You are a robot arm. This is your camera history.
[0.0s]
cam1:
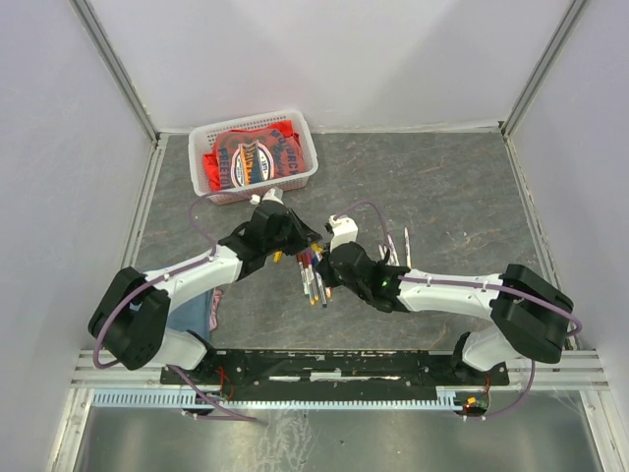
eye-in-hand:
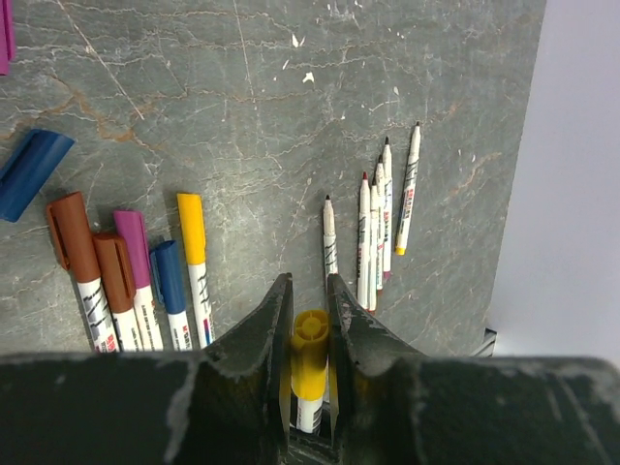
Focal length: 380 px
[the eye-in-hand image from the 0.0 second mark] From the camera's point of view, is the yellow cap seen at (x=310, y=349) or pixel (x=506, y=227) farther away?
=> Pixel (x=506, y=227)
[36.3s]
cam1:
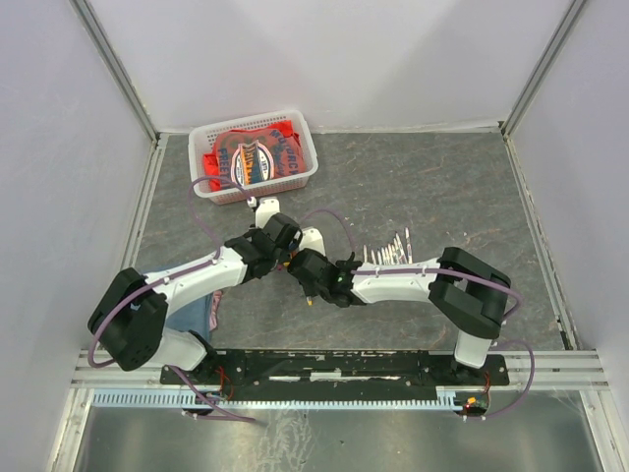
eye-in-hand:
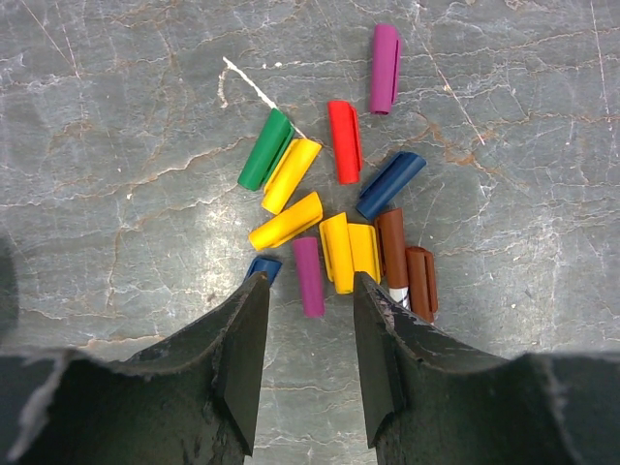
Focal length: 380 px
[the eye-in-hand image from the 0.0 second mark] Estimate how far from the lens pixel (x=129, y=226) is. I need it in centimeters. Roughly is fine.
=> Roughly 18cm
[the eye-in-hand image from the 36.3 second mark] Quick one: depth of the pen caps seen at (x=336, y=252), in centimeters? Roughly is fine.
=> Roughly 19cm
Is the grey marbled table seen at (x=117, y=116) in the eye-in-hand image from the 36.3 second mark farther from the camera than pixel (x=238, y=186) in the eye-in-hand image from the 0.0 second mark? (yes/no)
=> No
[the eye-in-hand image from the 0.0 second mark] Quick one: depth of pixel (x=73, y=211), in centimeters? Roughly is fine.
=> Roughly 17cm
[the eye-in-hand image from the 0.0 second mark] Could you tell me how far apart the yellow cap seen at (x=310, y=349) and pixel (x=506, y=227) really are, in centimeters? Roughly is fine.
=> Roughly 67cm
